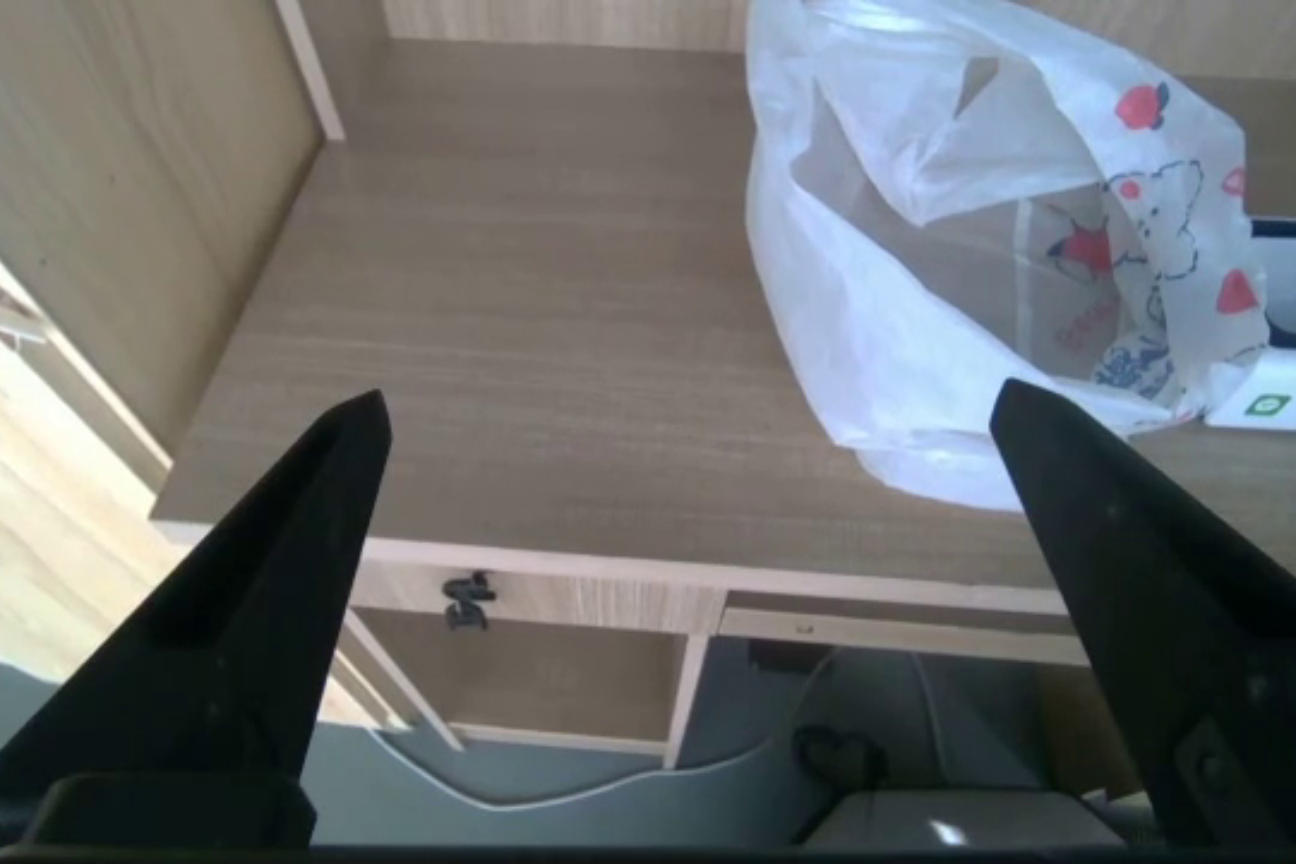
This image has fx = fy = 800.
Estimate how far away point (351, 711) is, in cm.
92.8
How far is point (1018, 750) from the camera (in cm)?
103.5
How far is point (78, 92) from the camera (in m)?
0.376
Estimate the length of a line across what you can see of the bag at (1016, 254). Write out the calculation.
Real size ≈ 26.1 cm
Opposite edges: (754, 254), (1254, 254)
Size in the image = 1254 − 754 = 500 px
